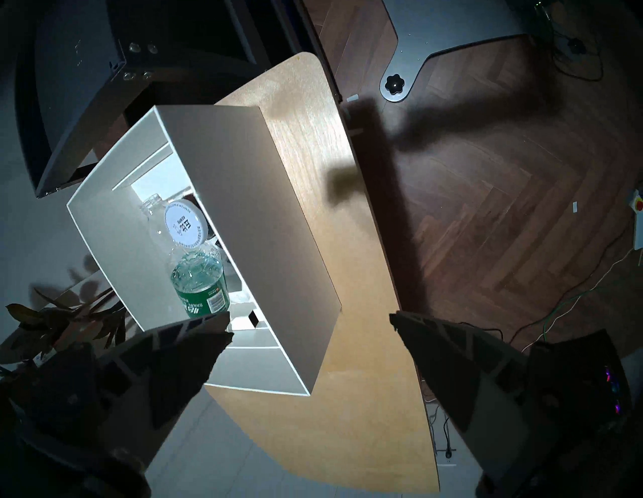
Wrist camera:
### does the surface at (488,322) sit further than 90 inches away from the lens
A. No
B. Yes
A.

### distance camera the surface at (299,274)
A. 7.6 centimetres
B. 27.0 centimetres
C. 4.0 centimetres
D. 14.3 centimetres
B.

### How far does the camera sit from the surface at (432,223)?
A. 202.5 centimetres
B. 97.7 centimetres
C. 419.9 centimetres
B.

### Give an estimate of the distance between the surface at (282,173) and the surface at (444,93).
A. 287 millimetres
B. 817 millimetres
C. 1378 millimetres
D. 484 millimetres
B.

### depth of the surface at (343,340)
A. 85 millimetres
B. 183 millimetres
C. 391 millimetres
C.

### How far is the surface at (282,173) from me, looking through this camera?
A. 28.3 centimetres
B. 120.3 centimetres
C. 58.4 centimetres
A.

